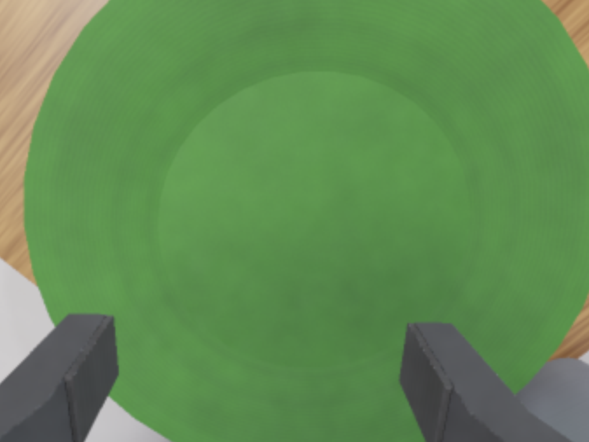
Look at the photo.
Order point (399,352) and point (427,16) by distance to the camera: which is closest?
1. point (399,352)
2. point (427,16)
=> 2
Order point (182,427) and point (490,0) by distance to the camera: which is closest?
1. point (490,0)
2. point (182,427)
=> 1
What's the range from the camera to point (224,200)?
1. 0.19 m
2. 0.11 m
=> 1
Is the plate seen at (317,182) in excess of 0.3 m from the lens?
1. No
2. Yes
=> 1
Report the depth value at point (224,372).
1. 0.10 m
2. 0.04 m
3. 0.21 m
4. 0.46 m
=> 3
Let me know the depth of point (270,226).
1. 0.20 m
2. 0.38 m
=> 1
